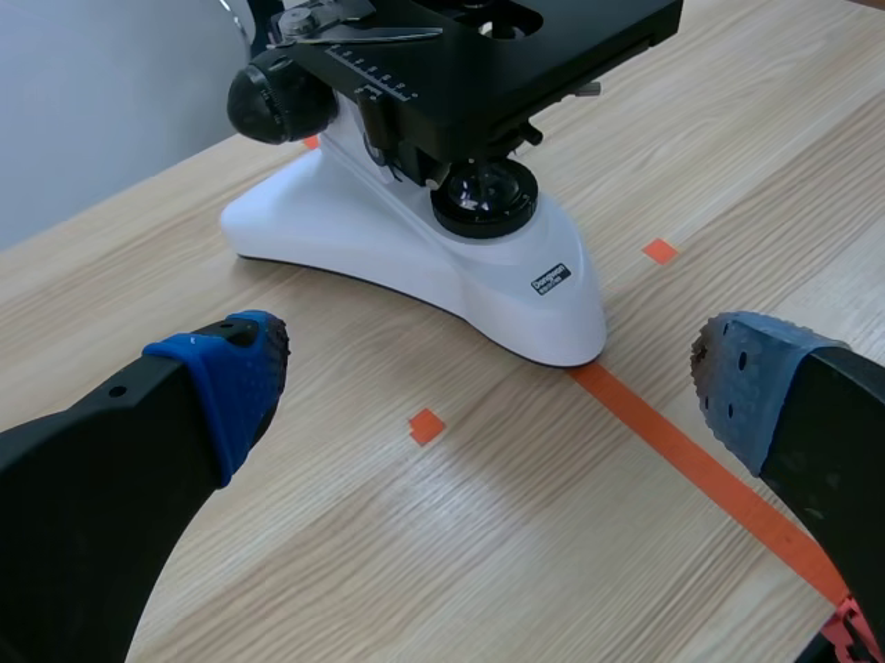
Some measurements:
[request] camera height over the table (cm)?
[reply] The camera is at 29.9 cm.
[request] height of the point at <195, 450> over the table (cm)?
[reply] It's 21.9 cm up.
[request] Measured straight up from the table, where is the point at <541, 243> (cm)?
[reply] It's 6.6 cm up.
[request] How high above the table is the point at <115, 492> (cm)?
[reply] Its height is 23.2 cm.
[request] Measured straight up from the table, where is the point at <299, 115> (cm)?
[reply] Its height is 12.3 cm.
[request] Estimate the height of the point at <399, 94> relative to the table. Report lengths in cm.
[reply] It's 18.6 cm up.
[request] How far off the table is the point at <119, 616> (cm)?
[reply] It's 22.1 cm up.
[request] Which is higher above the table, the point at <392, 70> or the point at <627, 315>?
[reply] It's the point at <392, 70>.
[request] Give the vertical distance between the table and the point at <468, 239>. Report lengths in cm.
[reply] It's 7.5 cm up.
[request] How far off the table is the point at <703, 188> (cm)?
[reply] Its height is 0.0 cm.
